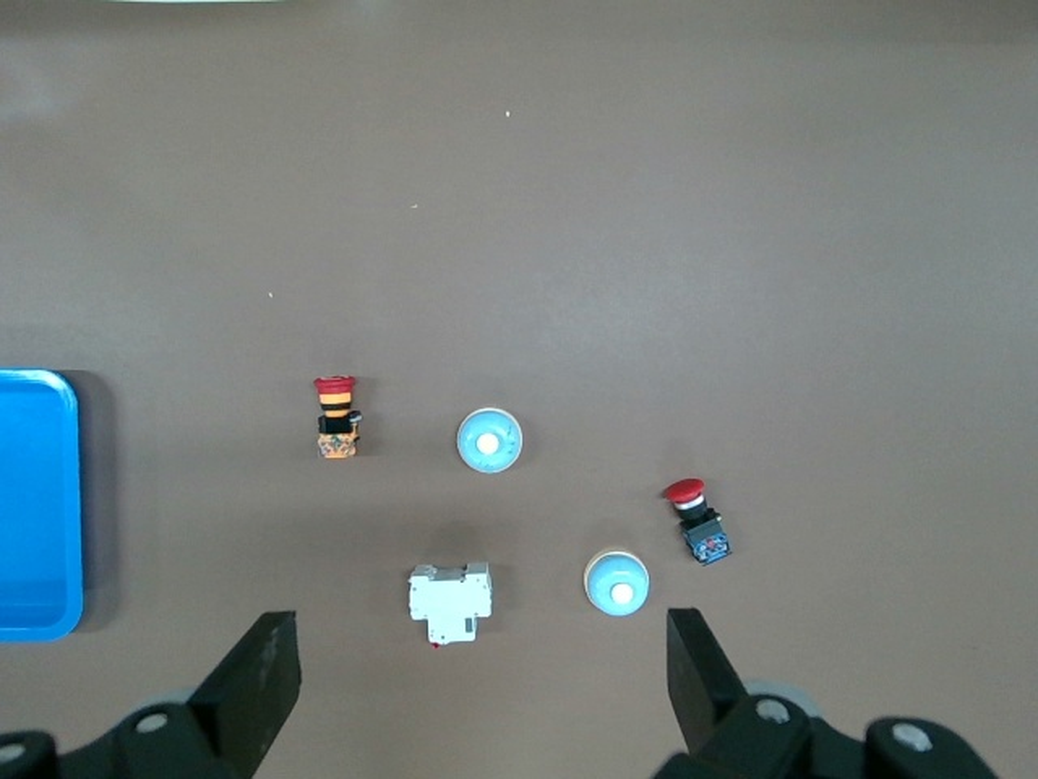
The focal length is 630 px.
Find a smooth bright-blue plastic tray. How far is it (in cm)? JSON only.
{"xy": [41, 526], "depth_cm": 62.5}
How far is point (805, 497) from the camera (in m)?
0.631
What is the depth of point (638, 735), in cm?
64.4
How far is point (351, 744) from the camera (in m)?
0.643
